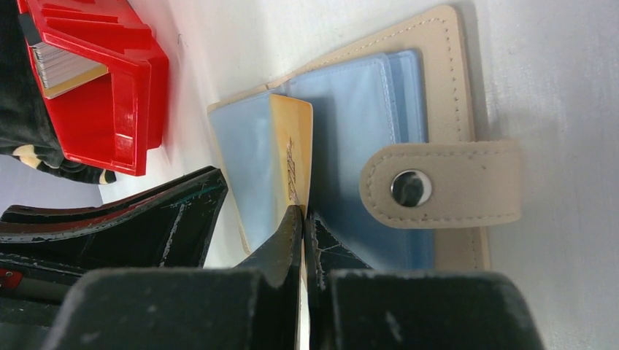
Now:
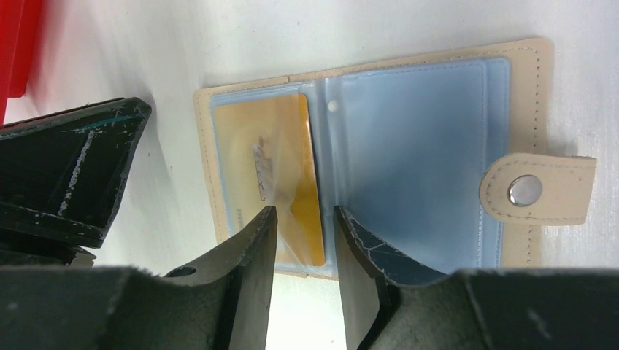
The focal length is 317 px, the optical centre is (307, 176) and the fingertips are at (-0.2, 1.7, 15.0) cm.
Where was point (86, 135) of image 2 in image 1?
[178, 209]
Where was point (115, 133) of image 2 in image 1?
[201, 204]
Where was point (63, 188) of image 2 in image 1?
[159, 257]
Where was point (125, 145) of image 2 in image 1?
[210, 213]
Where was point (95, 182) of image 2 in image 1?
[184, 250]
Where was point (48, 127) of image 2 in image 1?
[149, 208]
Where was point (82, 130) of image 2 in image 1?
[175, 205]
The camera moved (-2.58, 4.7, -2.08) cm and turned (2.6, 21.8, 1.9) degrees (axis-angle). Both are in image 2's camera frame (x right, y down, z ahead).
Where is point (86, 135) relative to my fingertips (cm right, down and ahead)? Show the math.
In image 1: (178, 209)
Lens distortion: small
With the camera's turn undone = (178, 209) rotated by (-2.6, -21.8, -1.9) degrees = (2, 243)
Parallax in y = 243 - 135 = 108 px
Pixels from centre = 243 - 176 = 67 px
Depth = (focal length * move down - pixels from centre * move ahead) / parallax = (317 * 4.7 - 67 * (-2.08)) / 108 = (1489.9 - (-139.36)) / 108 = 1629.26 / 108 = 15.1 cm
Right of the camera ≈ -10.7 cm
Down from the camera ≈ -1.9 cm
From the fingertips = (right, down, depth) - fingertips = (-10.7, -1.9, 15.1) - (-0.2, 1.7, 15.0) = (-10.5, -3.6, 0.1) cm
Between the fingers? no
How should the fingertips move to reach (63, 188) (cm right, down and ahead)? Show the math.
In image 1: (159, 257)
Lens distortion: small
With the camera's turn undone = (159, 257) rotated by (-2.6, -21.8, -1.9) degrees = (-31, 311)
Parallax in y = 311 - 188 = 123 px
Pixels from centre = 311 - 176 = 135 px
Depth = (focal length * move down - pixels from centre * move ahead) / parallax = (317 * 4.7 - 135 * (-2.08)) / 123 = (1489.9 - (-280.8)) / 123 = 1770.7 / 123 = 14.4 cm
Right of the camera ≈ -11.3 cm
Down from the camera ≈ 0.6 cm
From the fingertips = (right, down, depth) - fingertips = (-11.3, 0.6, 14.4) - (-0.2, 1.7, 15.0) = (-11.1, -1.1, -0.6) cm
Between the fingers? no
